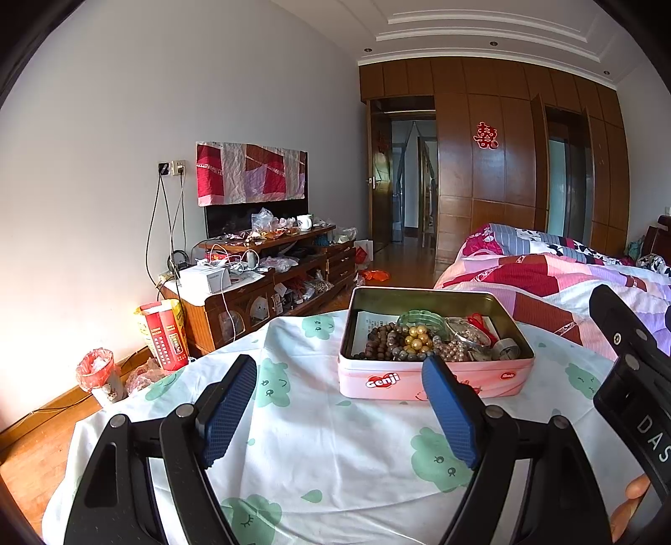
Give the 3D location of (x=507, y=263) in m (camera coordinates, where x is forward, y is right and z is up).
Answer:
(0.756, 0.588, 0.092)

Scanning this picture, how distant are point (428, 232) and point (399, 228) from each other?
49.8 centimetres

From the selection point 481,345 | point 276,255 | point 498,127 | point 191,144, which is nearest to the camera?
point 481,345

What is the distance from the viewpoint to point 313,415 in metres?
0.207

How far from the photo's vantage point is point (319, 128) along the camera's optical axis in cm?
213.1

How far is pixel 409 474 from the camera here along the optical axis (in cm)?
14.9

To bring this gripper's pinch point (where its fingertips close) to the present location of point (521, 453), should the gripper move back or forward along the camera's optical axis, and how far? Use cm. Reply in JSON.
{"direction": "back", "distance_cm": 7.8}

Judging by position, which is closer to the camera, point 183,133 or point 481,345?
point 481,345

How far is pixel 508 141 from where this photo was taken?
2096mm

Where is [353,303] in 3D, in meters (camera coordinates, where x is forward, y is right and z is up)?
(0.325, 0.019, -0.018)

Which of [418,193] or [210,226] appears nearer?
[210,226]

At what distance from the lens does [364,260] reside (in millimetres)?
2804

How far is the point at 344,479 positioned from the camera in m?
0.149

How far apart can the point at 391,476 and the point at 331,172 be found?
2.622m

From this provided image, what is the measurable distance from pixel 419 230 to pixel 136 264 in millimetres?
3940

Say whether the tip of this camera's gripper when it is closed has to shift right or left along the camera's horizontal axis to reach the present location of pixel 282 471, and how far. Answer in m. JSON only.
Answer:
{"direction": "left", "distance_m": 0.041}

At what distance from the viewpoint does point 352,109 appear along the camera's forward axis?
2.574 m

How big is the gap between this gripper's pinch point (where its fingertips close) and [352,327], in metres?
0.198

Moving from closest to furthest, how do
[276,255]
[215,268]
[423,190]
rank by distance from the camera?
1. [215,268]
2. [276,255]
3. [423,190]

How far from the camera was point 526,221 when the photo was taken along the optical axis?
7.574 feet

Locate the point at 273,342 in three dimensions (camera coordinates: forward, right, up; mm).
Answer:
(299, -77, -64)

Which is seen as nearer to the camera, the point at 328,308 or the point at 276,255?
the point at 276,255

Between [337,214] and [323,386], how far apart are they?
8.294ft

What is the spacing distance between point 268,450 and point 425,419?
13.6cm

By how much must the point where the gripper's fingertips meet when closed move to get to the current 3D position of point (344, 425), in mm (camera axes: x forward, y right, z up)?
(67, 6, -81)

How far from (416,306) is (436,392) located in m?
0.271

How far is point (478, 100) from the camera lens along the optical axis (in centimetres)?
208.3
